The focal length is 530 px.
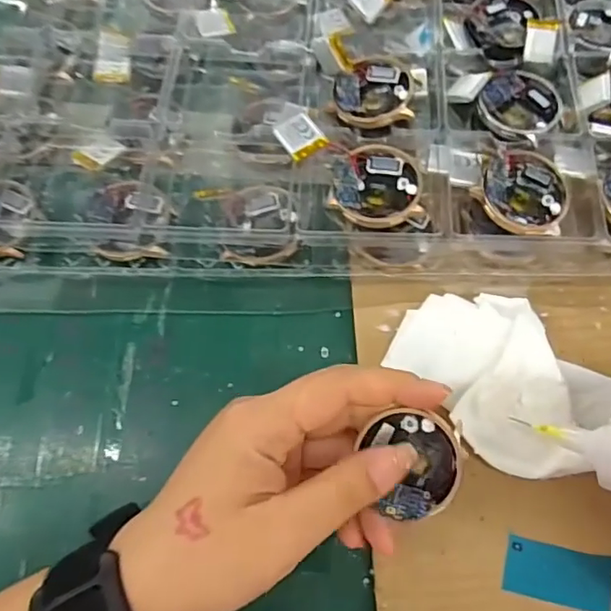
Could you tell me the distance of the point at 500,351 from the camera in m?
0.246

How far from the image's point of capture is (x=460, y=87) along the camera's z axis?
28.3cm

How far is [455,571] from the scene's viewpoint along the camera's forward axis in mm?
238

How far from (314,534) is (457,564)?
0.084 m

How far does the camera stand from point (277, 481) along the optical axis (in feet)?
0.671

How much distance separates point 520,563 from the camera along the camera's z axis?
0.770 ft

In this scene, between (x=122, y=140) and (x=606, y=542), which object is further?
(x=122, y=140)

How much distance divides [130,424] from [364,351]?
0.397ft

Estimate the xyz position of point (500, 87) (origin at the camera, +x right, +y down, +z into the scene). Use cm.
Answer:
(10.6, -11.8, 27.5)

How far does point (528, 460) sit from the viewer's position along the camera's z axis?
0.236 m

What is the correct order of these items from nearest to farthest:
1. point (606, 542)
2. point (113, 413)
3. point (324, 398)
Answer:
point (324, 398) < point (606, 542) < point (113, 413)

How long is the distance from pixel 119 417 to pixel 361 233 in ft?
0.495

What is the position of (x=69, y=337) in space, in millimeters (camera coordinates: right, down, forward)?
(-120, 16, 292)

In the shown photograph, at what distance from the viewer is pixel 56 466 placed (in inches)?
10.76

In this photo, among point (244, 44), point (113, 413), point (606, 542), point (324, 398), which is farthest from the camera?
point (244, 44)

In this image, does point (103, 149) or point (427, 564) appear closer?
point (427, 564)

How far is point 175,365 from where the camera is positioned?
0.931 ft

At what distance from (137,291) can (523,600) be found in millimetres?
240

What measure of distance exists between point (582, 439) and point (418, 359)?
80 mm

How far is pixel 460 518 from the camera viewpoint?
0.243 meters

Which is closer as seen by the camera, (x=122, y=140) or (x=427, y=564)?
(x=427, y=564)

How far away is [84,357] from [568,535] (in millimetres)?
252

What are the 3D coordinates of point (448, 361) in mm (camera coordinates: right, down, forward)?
(70, 27, 252)
